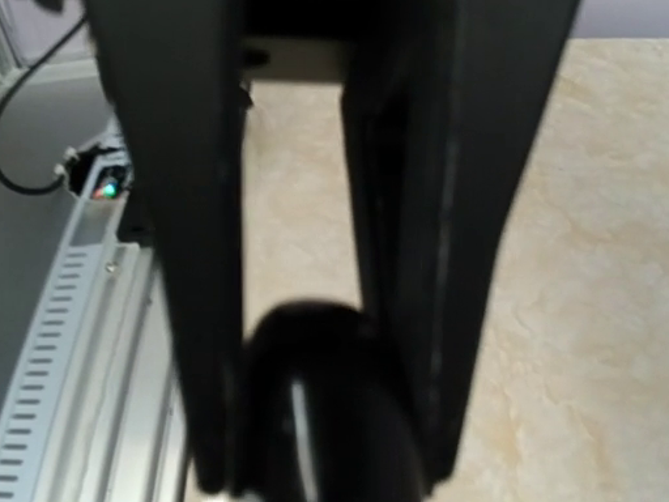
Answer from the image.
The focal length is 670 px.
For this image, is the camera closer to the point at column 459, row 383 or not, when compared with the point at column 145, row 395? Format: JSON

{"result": true}

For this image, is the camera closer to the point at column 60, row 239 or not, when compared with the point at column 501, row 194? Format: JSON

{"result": false}

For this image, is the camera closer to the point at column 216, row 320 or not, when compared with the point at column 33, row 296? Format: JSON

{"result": true}

